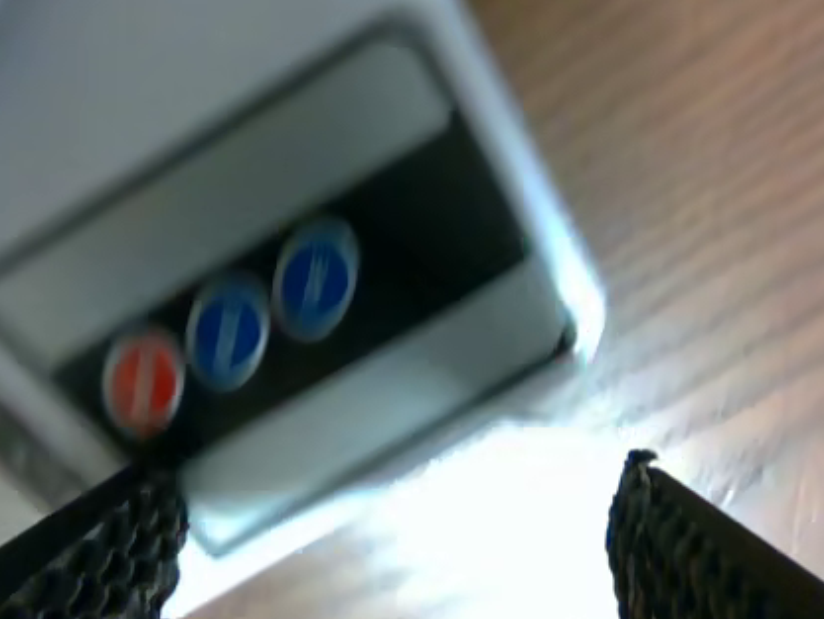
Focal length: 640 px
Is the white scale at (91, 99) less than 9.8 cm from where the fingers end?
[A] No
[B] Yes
[B]
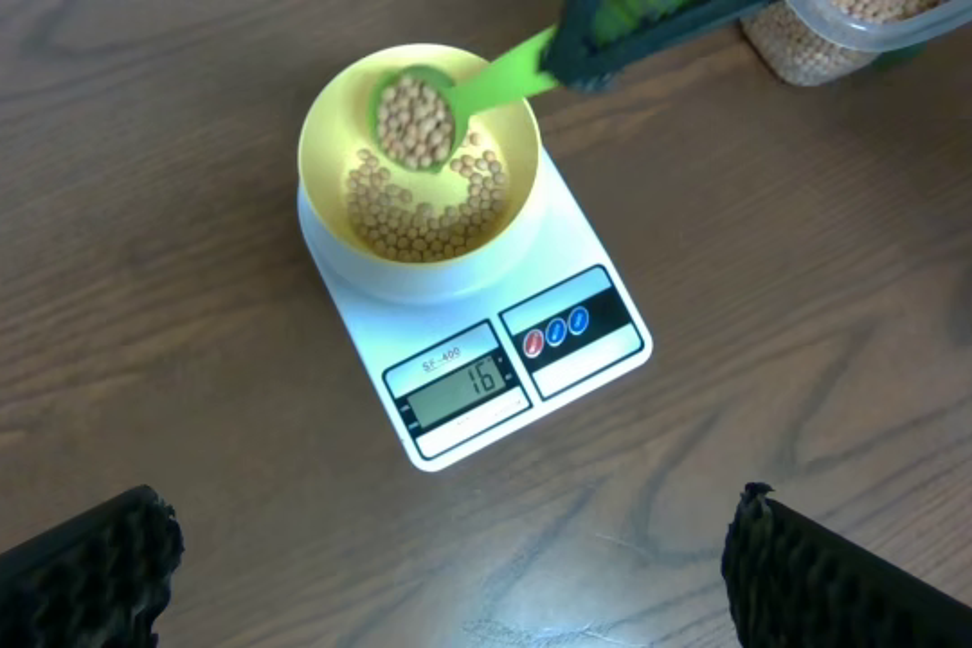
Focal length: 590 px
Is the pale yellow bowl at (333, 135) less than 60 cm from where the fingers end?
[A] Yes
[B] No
[A]
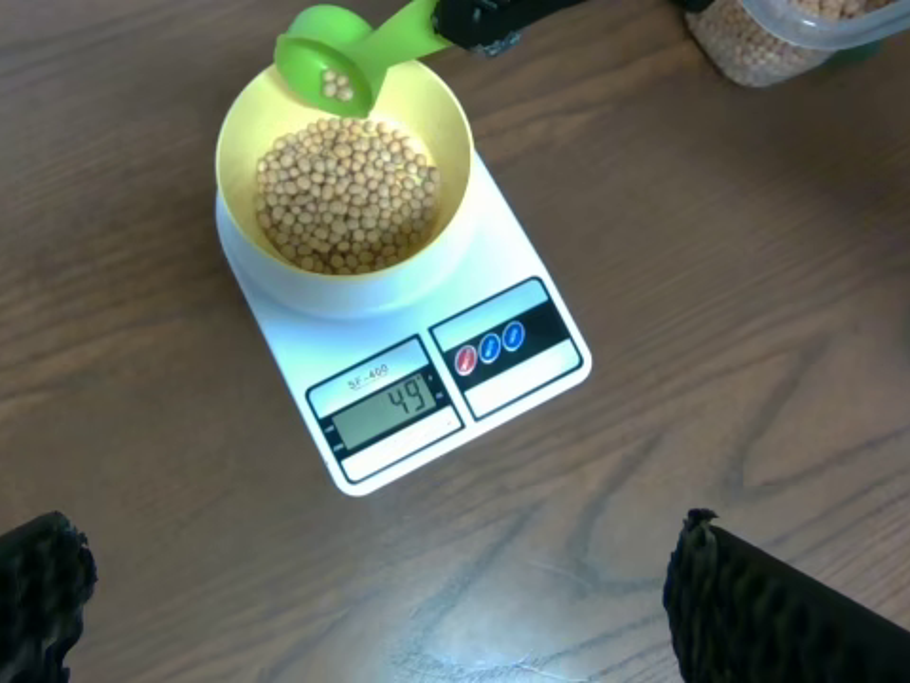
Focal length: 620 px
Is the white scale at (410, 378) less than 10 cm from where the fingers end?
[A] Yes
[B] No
[B]
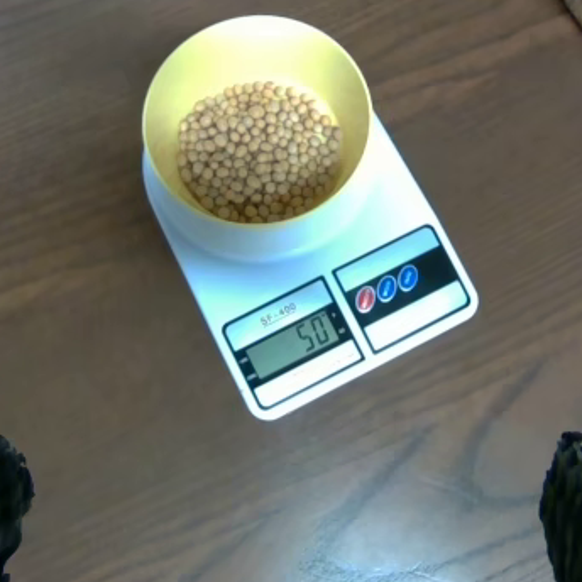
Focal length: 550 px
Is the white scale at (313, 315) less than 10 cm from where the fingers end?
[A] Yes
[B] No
[B]
